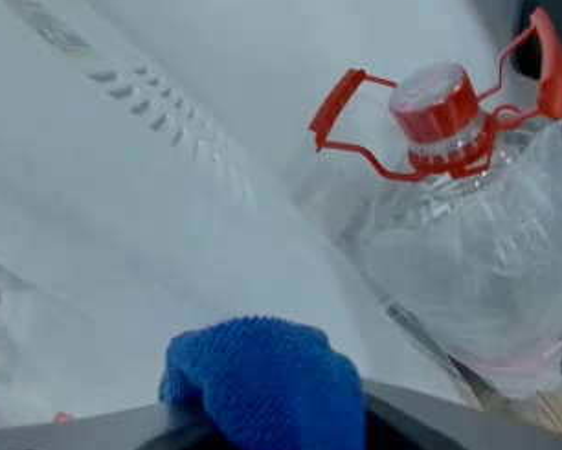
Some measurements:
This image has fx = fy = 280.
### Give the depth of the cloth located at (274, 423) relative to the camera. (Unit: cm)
roughly 5.9cm

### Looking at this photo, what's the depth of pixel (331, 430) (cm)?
roughly 5.9cm

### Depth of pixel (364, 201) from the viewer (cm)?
roughly 39.1cm

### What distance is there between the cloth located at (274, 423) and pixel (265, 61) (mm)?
roughly 324mm

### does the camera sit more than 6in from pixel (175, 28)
yes

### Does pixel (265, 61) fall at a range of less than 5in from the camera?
no

